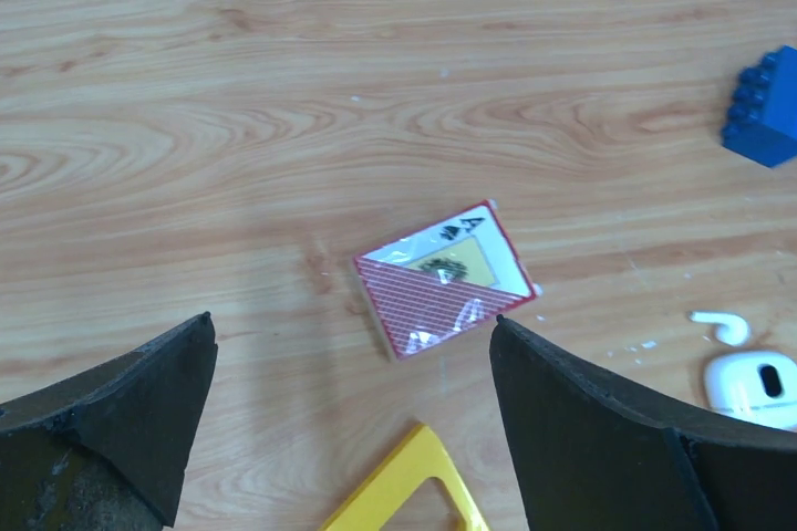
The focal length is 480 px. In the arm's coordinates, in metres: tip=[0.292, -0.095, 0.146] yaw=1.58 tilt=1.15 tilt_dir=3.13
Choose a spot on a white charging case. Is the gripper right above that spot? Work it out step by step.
White charging case: pixel (754, 381)
Where the gripper would land: (339, 358)
Error right in the image ≈ 0.236 m
Error up in the image ≈ -0.011 m
Image right, in the arm's axes = (cos(yaw), sin(yaw)) = (cos(1.58), sin(1.58)) = (-0.009, 1.000)
Image up, in the arm's axes = (-sin(yaw), cos(yaw)) = (-1.000, -0.009)
Move = error right × image right + error up × image up = 0.236 × (-0.009, 1.000) + (-0.011) × (-1.000, -0.009) = (0.009, 0.236) m
Target = tip + move = (0.292, -0.095) + (0.009, 0.236) = (0.301, 0.141) m
Length of the move = √(0.009² + 0.236²) = 0.236 m
Lined up (within 0.02 m)? 0.236 ≥ 0.02, so no
